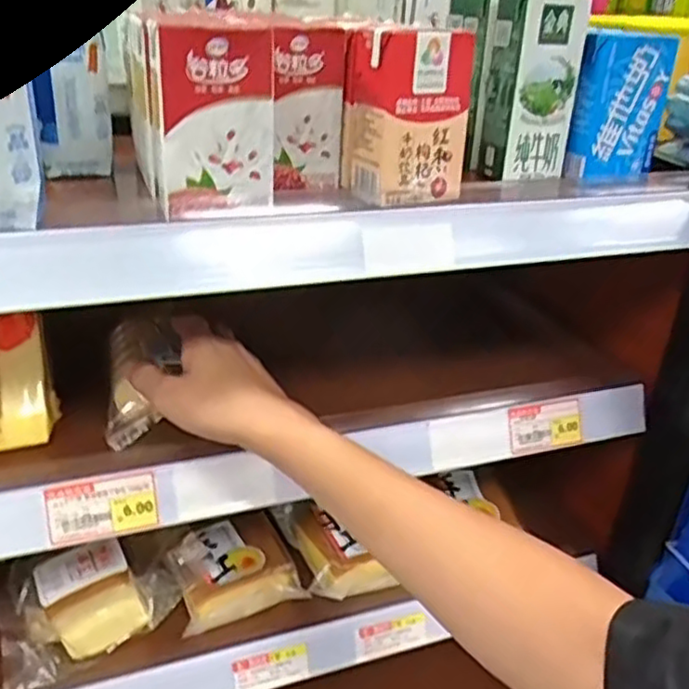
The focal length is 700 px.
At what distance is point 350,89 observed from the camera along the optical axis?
0.461 m

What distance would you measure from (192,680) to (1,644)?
155 mm

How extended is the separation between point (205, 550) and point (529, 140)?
43.6 centimetres

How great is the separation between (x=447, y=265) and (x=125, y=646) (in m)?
0.407

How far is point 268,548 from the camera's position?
633 millimetres

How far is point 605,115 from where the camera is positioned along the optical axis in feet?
1.710

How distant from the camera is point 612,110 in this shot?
521mm

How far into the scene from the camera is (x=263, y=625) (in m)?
0.604

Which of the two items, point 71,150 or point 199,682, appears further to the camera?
point 199,682

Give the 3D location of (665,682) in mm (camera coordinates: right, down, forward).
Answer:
(146, 153, 317)

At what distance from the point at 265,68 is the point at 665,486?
19.93 inches

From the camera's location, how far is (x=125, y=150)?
0.512m

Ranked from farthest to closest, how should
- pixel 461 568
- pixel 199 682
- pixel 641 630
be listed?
1. pixel 199 682
2. pixel 461 568
3. pixel 641 630

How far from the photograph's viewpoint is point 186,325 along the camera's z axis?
1.675 feet

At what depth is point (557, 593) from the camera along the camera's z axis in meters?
0.366

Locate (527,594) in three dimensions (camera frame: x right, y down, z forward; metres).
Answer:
(0.097, 0.132, 0.370)

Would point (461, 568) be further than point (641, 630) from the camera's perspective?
Yes

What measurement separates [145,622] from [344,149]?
1.374 ft

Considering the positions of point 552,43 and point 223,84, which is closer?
point 223,84

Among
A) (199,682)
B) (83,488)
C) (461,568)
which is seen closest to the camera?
(461,568)

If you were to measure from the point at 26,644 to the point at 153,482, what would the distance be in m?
0.209

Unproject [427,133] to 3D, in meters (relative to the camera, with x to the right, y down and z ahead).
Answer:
(0.053, -0.134, 0.445)

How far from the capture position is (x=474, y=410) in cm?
56.4
